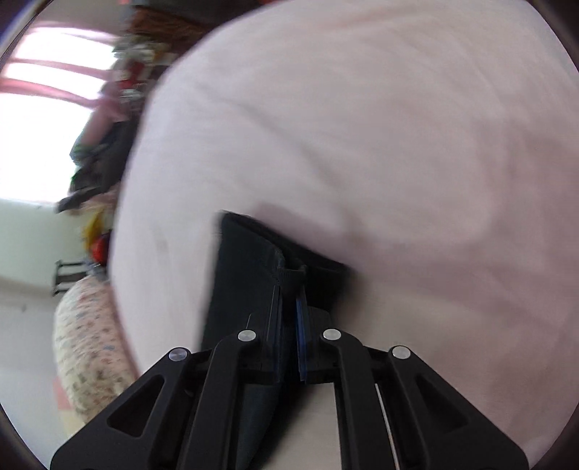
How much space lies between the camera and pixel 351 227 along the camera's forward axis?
0.488 feet

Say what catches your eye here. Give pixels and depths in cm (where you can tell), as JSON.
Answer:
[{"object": "pants", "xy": [253, 260], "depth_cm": 18.2}, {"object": "flowered pillow", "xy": [91, 344]}]

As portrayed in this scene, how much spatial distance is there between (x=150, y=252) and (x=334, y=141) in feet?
1.465

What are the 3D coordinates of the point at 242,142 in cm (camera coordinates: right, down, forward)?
(-5.4, -10.8, 24.3)

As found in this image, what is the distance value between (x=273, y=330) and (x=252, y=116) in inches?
9.50

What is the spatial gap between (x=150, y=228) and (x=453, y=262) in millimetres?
532

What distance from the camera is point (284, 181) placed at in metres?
0.193

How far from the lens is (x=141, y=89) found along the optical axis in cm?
119.0

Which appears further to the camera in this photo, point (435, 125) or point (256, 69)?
point (256, 69)

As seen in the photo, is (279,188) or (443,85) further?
(279,188)

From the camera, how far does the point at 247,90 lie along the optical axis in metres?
0.257

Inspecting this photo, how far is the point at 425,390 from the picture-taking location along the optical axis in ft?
0.149

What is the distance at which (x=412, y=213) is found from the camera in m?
0.123

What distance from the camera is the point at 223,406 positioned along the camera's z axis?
0.137 feet

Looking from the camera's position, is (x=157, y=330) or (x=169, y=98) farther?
(x=169, y=98)

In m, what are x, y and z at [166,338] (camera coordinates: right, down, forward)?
(-0.230, 0.194, 0.342)

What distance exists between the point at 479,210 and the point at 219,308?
9.40 inches

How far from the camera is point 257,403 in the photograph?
15.5 cm
